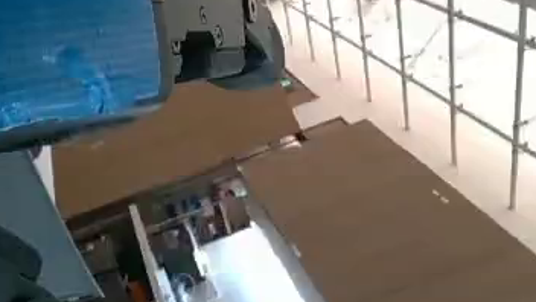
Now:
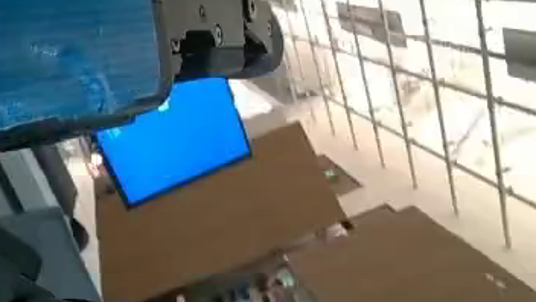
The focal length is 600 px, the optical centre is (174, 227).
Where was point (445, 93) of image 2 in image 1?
[406, 4]
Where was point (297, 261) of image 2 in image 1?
[250, 173]
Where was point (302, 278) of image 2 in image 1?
[255, 192]
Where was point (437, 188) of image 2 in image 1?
[390, 102]
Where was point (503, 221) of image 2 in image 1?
[451, 138]
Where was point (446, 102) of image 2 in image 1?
[407, 14]
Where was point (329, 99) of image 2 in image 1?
[289, 6]
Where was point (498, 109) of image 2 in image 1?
[457, 23]
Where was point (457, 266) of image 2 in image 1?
[405, 181]
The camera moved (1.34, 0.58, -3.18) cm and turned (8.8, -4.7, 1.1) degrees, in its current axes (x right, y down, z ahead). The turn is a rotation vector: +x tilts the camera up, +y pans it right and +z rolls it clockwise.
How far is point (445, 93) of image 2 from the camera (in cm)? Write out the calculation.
Match in image 1: (406, 4)
Lens distortion: small
Corrected for the turn = (406, 4) rotated by (-8.8, 4.7, -1.1) degrees = (449, 93)
Parallax in x = 449 - 445 = 4 px, too small to triangulate
Depth by eye ≈ 373.3 cm
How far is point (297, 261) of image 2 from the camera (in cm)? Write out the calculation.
Match in image 1: (250, 173)
Lens distortion: small
Corrected for the turn = (250, 173) rotated by (-8.8, 4.7, -1.1) degrees = (300, 263)
Parallax in x = 300 - 297 = 3 px, too small to triangulate
Depth by eye ≈ 352.1 cm
